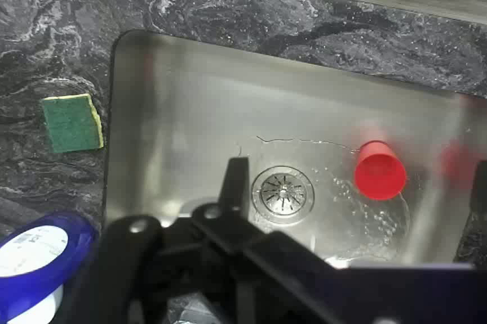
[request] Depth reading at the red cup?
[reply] About 25.0 in from the camera.
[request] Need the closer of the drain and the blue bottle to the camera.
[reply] The blue bottle is nearer the lens.
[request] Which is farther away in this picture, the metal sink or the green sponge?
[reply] That would be the metal sink.
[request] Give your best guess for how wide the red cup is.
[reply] 3.1 in, roughly.
